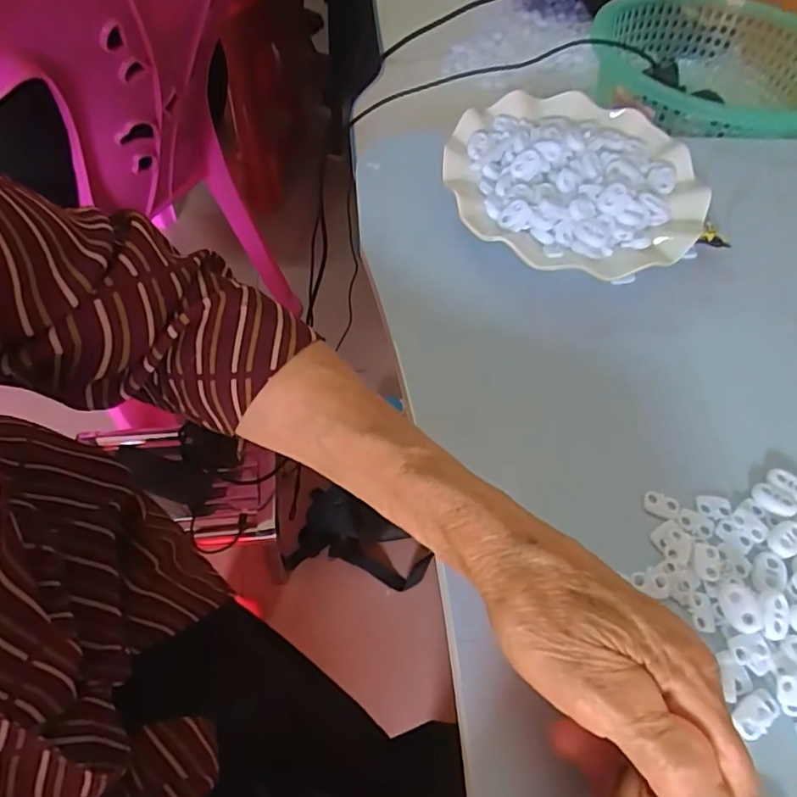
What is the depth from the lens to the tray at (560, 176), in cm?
39.5
